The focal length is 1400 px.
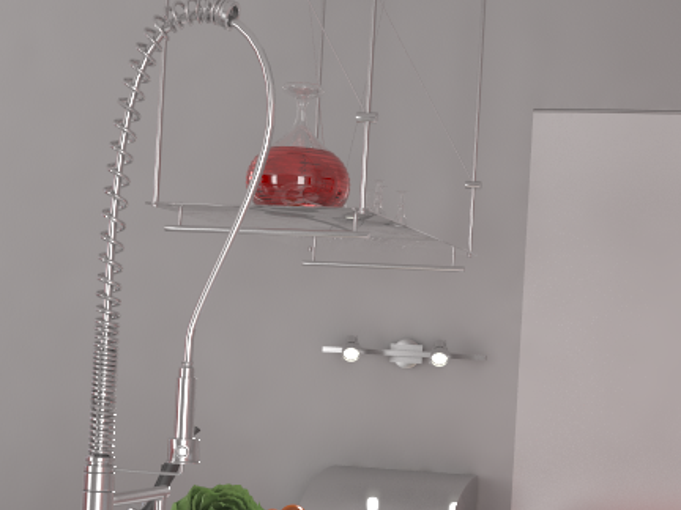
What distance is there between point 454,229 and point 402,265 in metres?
0.28

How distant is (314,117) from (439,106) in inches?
13.9

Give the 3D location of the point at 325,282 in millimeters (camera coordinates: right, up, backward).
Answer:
(-39, -77, -3860)

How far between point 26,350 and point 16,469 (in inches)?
13.6

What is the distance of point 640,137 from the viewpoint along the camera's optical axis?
11.9ft

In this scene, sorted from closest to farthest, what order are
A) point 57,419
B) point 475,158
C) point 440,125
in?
point 475,158 → point 440,125 → point 57,419

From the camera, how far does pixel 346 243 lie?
342cm

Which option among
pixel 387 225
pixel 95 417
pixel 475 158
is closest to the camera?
pixel 95 417

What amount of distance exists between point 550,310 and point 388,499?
0.66m

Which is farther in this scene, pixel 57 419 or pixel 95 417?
pixel 57 419

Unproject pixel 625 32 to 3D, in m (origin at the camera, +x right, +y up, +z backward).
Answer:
(0.74, 0.58, -3.66)

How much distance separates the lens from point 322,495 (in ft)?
11.6

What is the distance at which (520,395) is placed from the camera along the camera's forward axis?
3.66 m

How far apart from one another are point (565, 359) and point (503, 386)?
0.59ft

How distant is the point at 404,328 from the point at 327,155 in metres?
1.02

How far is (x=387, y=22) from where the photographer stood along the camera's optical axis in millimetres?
3872

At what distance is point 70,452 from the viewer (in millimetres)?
4057

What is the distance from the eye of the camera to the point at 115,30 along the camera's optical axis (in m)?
4.12

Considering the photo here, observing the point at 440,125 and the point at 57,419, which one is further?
the point at 57,419

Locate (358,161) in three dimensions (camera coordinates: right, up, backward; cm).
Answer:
(5, 25, -386)

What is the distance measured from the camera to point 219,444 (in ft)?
12.8

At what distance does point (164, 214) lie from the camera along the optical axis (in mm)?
4028
